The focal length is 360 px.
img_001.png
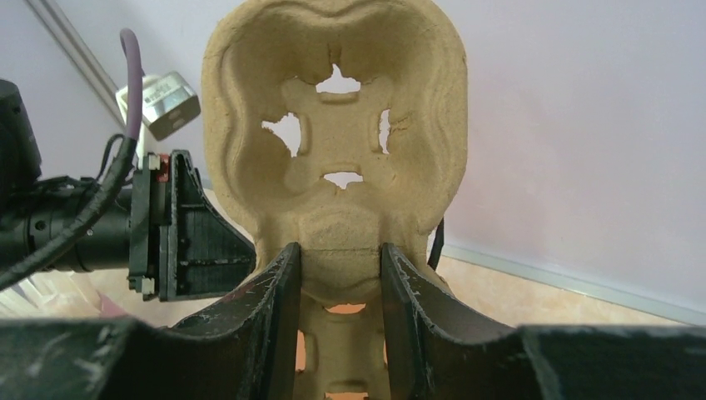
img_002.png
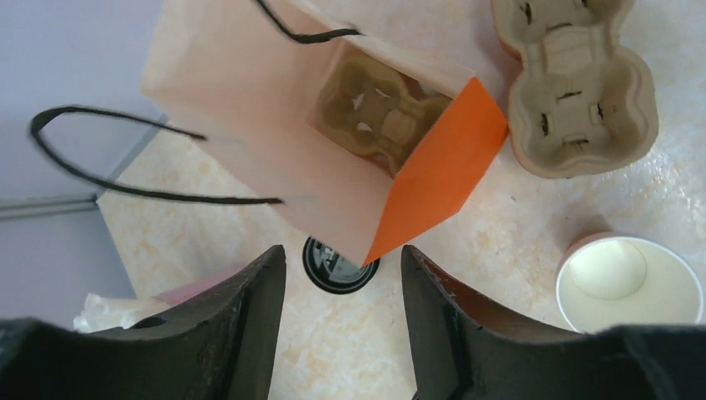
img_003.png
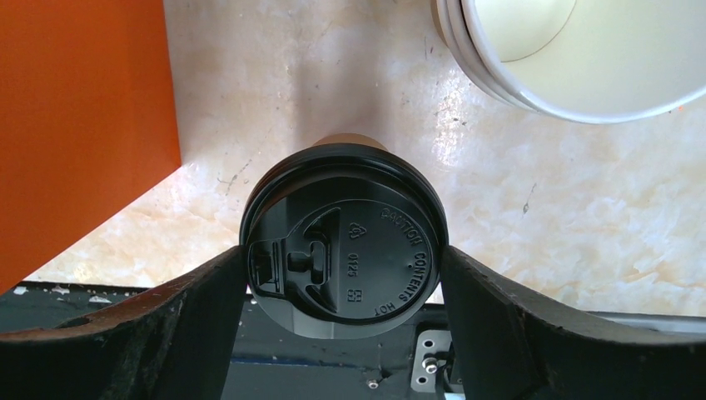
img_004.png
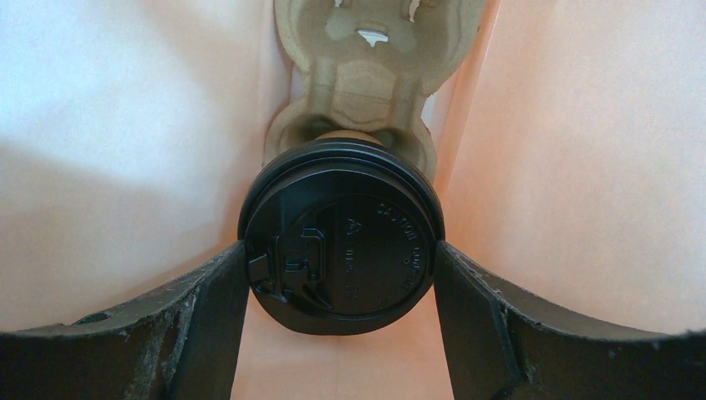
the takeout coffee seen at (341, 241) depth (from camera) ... 0.13 m.
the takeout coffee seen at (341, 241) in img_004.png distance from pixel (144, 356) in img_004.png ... 0.08 m.
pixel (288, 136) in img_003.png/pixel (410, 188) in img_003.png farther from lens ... Pixel (288, 136) in img_003.png.
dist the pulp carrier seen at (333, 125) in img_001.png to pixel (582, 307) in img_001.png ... 0.48 m.
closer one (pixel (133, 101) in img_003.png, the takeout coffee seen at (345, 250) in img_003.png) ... The takeout coffee seen at (345, 250) in img_003.png.
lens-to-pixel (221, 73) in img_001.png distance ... 0.14 m.
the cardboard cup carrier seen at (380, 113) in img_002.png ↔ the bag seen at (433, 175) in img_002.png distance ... 0.25 m.
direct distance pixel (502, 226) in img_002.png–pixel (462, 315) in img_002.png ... 0.36 m.
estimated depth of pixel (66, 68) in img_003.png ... 0.13 m.
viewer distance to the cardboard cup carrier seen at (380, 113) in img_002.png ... 0.45 m.
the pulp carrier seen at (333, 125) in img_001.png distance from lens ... 0.18 m.
